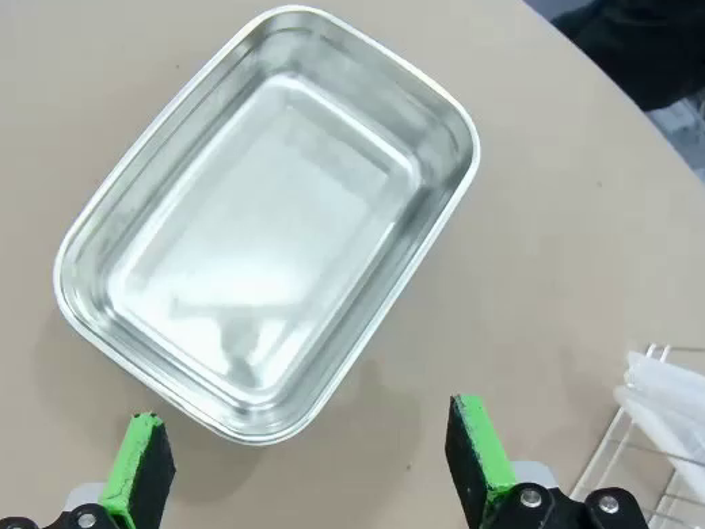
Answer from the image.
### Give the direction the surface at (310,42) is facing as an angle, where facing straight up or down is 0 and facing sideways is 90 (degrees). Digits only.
86

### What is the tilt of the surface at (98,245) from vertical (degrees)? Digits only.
3

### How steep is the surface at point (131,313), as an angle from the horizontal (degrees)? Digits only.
0

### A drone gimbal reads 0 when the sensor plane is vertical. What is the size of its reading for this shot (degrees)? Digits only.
74

